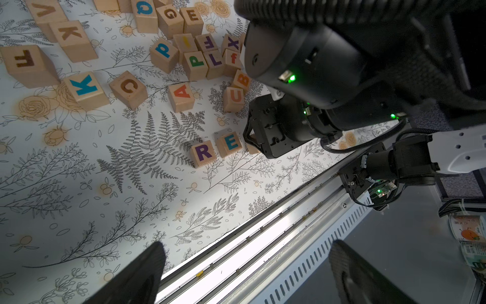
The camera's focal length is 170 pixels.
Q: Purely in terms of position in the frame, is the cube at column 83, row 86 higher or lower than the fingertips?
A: Higher.
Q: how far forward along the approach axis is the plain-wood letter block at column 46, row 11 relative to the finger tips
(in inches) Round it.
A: 7 inches.
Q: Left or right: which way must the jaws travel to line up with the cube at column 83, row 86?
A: Left.
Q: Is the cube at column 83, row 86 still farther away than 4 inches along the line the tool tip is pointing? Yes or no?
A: Yes.
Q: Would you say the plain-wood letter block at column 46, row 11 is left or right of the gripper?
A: Left.
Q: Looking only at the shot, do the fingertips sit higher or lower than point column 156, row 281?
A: Higher.
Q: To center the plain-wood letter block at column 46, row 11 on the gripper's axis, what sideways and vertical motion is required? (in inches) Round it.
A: Left: 9 inches, then up: 5 inches.
